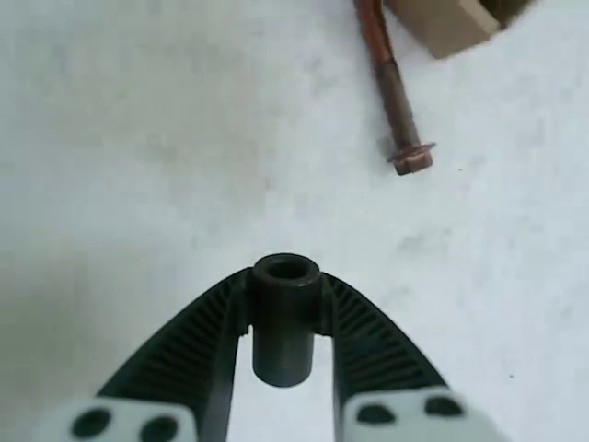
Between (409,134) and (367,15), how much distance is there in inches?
2.00

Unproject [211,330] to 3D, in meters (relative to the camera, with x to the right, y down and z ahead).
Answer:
(-0.023, 0.027, 0.102)

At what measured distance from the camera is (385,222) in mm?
187

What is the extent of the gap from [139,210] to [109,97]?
0.152 ft

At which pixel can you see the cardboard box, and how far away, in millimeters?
(451, 22), 145 millimeters

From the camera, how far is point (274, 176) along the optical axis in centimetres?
17.8

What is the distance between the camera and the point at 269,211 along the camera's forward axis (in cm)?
18.0

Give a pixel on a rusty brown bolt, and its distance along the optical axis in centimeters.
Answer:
(391,92), 17.4 centimeters

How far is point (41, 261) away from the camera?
0.559ft

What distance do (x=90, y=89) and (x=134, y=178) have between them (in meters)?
0.038

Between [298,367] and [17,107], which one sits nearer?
[298,367]

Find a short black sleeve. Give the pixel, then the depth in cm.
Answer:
(283,341), 12.0 cm

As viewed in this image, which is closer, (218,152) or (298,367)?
(298,367)

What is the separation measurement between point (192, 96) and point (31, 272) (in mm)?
98

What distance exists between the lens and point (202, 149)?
0.173 meters

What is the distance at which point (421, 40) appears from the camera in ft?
0.567

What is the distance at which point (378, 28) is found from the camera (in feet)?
0.555

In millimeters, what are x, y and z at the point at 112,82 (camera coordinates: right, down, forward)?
(-75, -55, 165)

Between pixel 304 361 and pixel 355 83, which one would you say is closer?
pixel 304 361

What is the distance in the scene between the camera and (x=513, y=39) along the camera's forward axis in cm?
18.5
